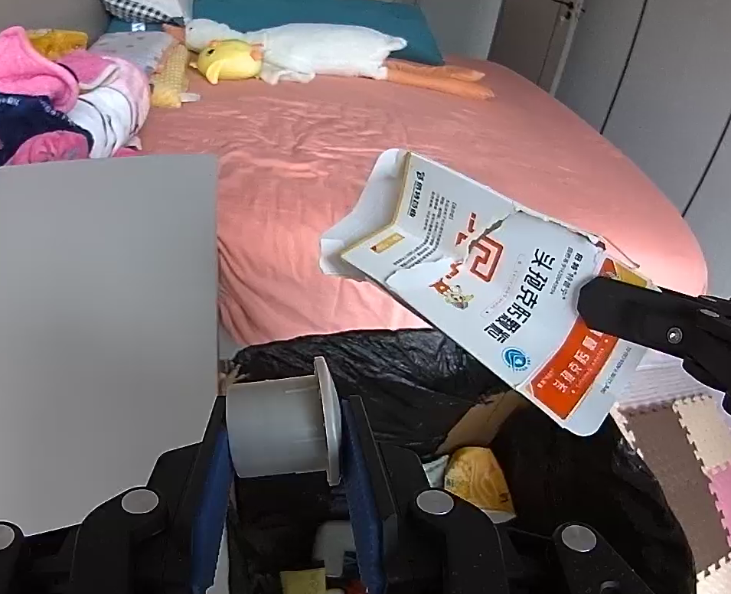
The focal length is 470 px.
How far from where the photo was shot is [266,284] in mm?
872

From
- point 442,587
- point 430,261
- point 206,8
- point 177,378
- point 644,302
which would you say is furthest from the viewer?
point 206,8

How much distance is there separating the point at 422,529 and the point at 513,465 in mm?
481

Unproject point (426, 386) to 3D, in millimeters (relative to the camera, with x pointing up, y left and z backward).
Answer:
(-82, -58, -432)

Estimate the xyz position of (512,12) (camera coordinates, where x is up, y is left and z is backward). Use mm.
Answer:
(1927, -1080, -2721)

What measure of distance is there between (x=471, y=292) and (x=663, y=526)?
0.31 m

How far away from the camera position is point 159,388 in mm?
225

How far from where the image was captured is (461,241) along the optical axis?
18.5cm

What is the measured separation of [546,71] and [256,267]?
8.035 feet

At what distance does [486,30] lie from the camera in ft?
12.49

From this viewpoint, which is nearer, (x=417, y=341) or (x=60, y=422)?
(x=60, y=422)

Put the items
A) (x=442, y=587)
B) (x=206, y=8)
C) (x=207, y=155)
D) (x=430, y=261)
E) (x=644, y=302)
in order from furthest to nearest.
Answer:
(x=206, y=8) > (x=207, y=155) > (x=430, y=261) > (x=644, y=302) > (x=442, y=587)

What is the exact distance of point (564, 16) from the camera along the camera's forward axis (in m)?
2.19

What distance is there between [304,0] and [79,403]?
1.89 meters

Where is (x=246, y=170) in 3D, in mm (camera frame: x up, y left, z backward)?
(262, 238, -927)

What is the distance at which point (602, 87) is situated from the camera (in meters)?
2.26

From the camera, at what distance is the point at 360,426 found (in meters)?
0.10

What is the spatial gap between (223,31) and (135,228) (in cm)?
140.6

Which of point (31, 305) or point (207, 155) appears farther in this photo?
point (207, 155)

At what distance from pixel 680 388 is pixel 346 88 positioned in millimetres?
1579

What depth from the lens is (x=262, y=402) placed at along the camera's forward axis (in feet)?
0.34

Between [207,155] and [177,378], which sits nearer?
[177,378]

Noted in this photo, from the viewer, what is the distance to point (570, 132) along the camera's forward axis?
1.56 metres
